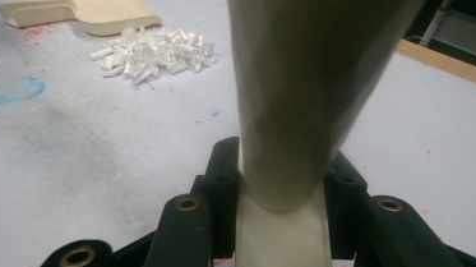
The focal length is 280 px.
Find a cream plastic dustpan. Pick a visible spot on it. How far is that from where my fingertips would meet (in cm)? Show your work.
Where the fingertips would meet: at (272, 169), depth ~ 11.2 cm
Cream plastic dustpan: at (100, 21), depth ~ 39.0 cm
Ahead = object depth - fingertip depth = 39.0 - 11.2 = 27.8 cm
Right of the fingertips ~ -22.2 cm
Down from the fingertips ~ -19.3 cm
Distance = sqrt(ahead**2 + right**2 + down**2) = sqrt(27.8**2 + (-22.2)**2 + (-19.3)**2) = 40.5 cm
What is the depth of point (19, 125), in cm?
25.1
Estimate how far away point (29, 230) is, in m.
0.189
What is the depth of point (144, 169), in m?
0.229
